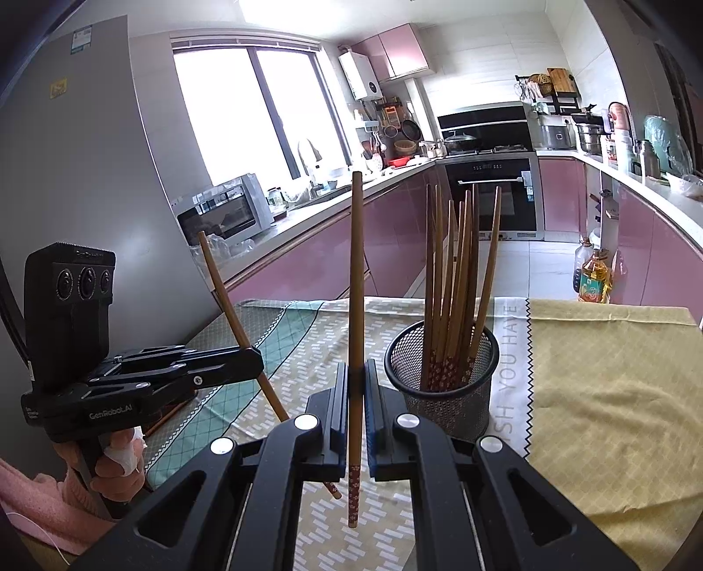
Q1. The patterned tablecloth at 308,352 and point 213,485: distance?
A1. approx. 36 cm

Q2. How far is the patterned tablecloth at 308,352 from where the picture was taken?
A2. approx. 40 cm

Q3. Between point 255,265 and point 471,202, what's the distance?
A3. approx. 73 cm

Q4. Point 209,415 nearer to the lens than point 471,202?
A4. no

